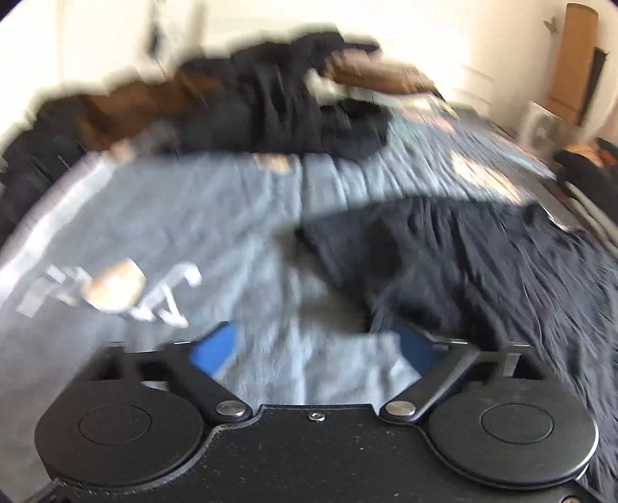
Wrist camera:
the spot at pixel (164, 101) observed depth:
28.3 inches
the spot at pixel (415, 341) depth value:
4.7 inches
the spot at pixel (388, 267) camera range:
11.8 inches
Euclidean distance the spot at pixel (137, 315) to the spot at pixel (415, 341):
9.3 inches
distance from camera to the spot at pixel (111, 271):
10.1 inches
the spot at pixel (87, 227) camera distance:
11.9 inches
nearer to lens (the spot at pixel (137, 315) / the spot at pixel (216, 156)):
the spot at pixel (137, 315)
